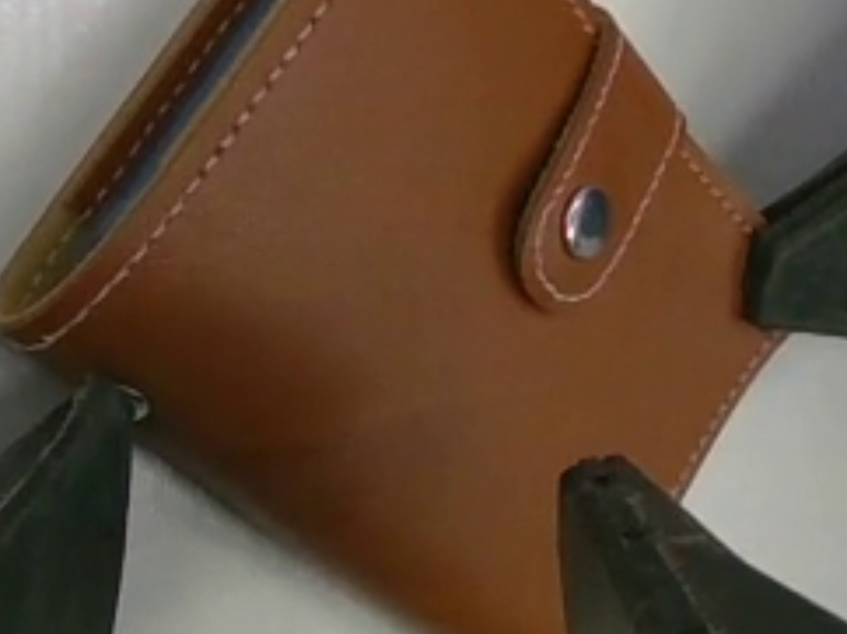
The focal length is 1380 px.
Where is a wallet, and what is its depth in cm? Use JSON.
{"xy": [404, 246], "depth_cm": 15.8}
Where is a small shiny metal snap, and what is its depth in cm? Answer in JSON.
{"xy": [593, 208], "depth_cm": 17.6}
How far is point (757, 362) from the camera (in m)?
0.21
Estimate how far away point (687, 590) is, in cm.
10.1
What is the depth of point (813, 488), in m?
0.28
